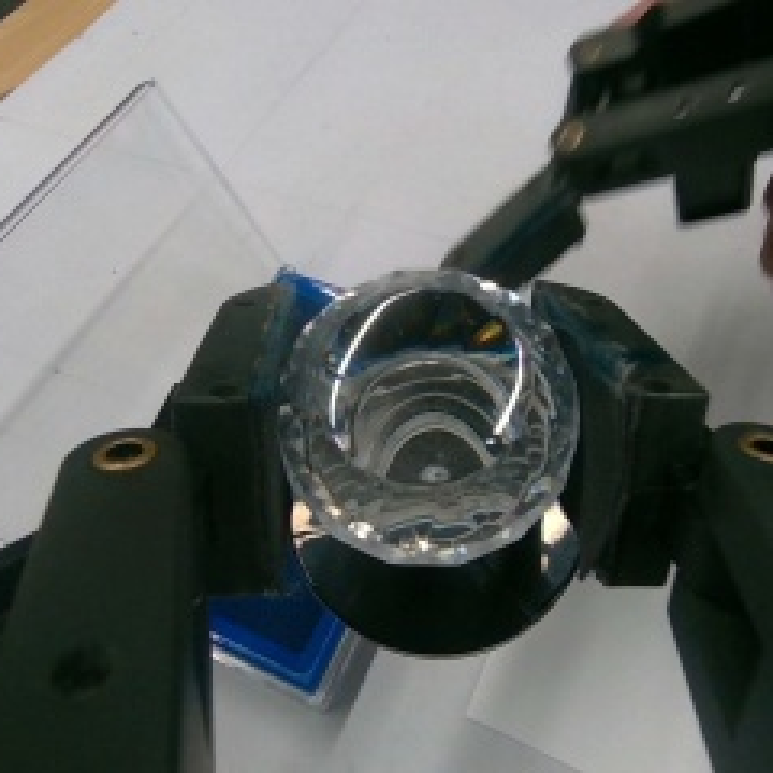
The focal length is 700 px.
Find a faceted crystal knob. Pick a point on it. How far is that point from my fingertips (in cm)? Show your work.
Where the fingertips would meet: at (408, 357), depth ≈ 10.8 cm
Faceted crystal knob: at (426, 426), depth ≈ 9.5 cm
Ahead = object depth − fingertip depth = 9.5 − 10.8 = -1.3 cm
Right of the fingertips ≈ 0.2 cm
Down from the fingertips ≈ 1.0 cm
Straight-line distance = √(ahead² + right² + down²) = √((-1.3)² + 0.2² + 1.0²) = 1.7 cm
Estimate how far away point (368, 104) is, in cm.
35.2
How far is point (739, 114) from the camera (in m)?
0.145
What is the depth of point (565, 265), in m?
0.283
